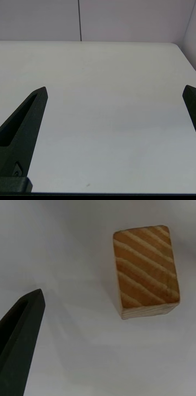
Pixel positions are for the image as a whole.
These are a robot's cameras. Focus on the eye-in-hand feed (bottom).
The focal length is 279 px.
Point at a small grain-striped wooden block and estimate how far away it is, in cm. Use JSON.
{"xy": [145, 269], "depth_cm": 11.9}
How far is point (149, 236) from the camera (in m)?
0.119
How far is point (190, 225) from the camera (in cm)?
12.5
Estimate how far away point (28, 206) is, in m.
0.111
